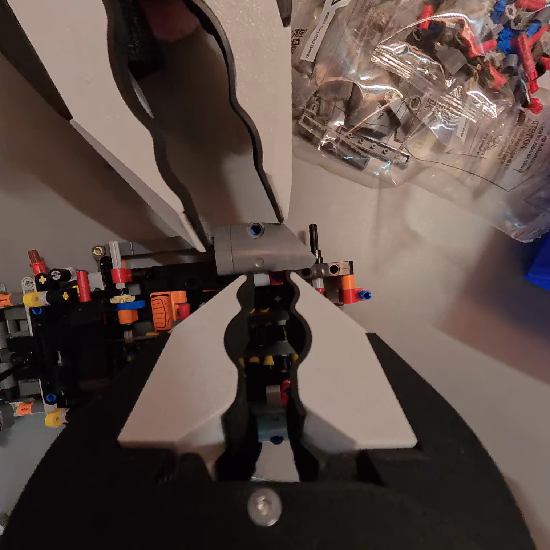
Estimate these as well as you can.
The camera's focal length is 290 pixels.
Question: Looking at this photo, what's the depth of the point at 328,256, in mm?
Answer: 190 millimeters

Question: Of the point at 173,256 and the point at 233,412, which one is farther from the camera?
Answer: The point at 173,256

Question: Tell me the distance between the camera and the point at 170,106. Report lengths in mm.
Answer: 187 millimeters

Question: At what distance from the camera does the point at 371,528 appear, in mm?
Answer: 43 millimeters

